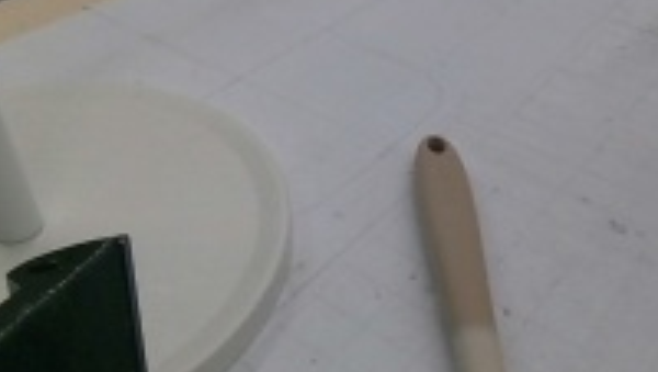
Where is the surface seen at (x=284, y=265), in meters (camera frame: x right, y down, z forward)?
(-0.017, 0.031, 0.282)

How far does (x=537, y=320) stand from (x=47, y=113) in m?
0.243

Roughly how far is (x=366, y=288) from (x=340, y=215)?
44 millimetres

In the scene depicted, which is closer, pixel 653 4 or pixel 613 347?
pixel 613 347

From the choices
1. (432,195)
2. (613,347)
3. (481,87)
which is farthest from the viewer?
(481,87)

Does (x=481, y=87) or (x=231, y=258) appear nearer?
(x=231, y=258)

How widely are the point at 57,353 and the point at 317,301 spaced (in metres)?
0.200

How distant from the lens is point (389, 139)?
35.3 centimetres

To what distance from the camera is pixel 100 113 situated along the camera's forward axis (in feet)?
1.161

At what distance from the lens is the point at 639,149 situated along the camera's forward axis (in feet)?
1.130

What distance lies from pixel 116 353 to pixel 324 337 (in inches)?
6.97

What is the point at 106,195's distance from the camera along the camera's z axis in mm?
307

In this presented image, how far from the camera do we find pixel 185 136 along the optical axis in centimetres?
34.0

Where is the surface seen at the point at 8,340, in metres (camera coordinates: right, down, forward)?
(-0.030, 0.015, 0.070)

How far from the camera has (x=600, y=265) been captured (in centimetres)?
28.5

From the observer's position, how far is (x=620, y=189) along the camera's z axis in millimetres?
321

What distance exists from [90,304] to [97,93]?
301 millimetres

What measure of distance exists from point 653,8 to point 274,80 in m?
0.261

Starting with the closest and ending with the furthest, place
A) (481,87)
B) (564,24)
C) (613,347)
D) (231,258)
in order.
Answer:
(613,347), (231,258), (481,87), (564,24)

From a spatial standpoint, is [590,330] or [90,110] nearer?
[590,330]

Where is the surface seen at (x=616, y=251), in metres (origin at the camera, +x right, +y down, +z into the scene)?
(0.122, 0.028, 0.290)

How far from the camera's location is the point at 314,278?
28.3cm

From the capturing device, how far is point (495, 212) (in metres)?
0.311
